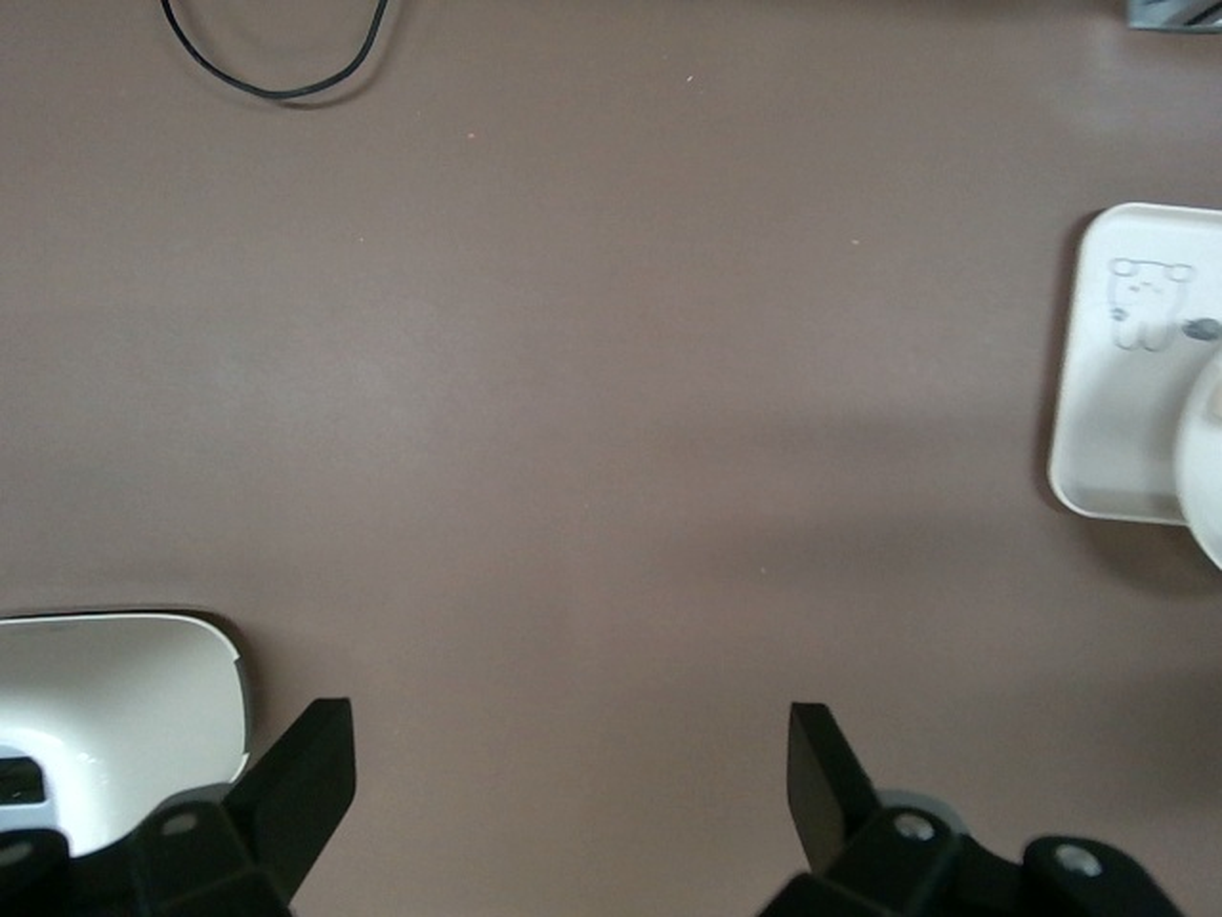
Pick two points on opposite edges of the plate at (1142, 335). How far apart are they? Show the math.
Physical size ≈ 22.3 cm
Edges: (1118, 518), (1161, 208)
Size in the image = √((1161 − 1118)² + (518 − 208)²) = 313 px
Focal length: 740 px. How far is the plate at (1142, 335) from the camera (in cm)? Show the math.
Depth = focal length × physical size ÷ size in the image = 740 × 22.3 ÷ 313 = 52.7 cm
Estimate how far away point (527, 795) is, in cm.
53.9
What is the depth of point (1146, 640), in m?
0.547
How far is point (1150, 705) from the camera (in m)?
0.551
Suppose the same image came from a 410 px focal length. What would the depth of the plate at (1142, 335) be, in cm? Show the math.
Depth = focal length × physical size ÷ size in the image = 410 × 22.3 ÷ 313 = 29.2 cm
